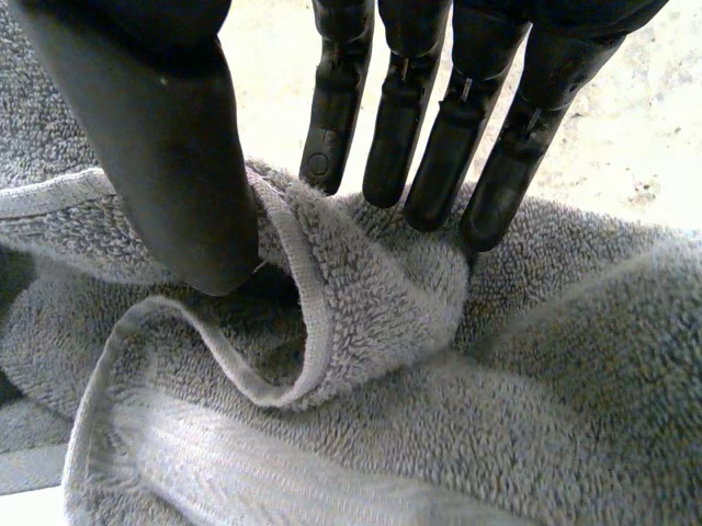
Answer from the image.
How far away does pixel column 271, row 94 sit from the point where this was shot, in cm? 73.4 centimeters
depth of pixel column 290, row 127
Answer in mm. 728 millimeters
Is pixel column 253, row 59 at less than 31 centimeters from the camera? No
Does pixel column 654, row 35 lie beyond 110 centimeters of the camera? No
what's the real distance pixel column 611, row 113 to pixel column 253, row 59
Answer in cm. 55.3 centimeters
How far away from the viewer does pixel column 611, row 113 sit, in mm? 506 millimeters
